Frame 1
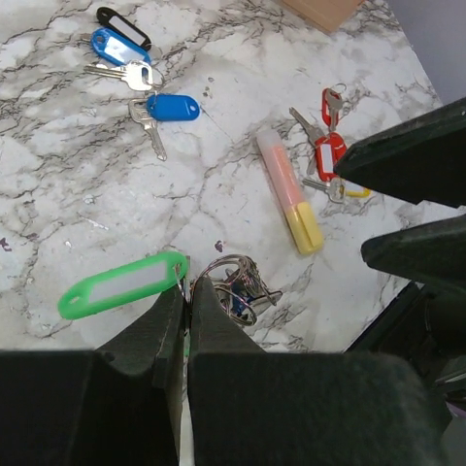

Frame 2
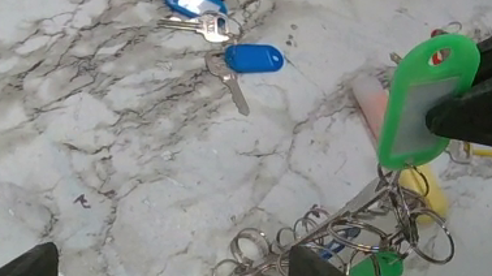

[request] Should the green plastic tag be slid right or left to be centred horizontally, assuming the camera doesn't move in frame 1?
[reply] right
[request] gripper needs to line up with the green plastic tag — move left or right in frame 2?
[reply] right
